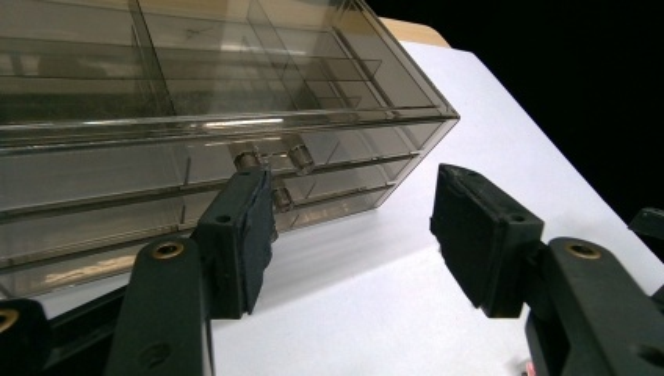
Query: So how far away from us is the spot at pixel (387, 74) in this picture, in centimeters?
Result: 22.9 centimeters
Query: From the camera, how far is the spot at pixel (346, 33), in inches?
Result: 10.0 inches
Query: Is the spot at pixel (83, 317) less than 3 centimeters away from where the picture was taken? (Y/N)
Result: N
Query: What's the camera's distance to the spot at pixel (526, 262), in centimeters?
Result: 7.5 centimeters
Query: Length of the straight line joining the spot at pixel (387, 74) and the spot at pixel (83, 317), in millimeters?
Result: 211 millimeters
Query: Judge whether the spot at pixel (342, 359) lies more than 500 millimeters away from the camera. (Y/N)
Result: N
